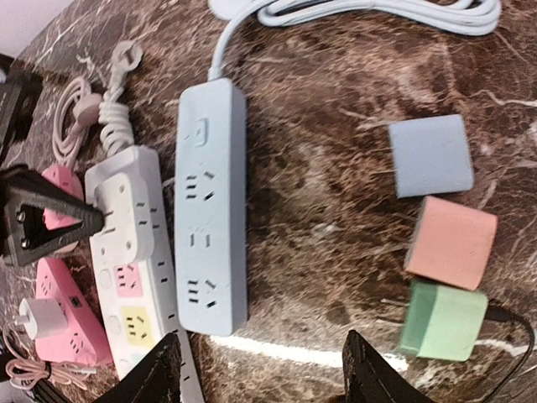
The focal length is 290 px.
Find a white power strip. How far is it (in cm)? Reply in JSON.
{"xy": [211, 138], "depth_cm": 18.2}
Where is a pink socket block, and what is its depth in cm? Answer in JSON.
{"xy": [454, 234], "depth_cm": 12.2}
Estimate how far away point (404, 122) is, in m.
0.137
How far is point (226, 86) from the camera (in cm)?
18.0
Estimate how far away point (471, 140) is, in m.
0.141
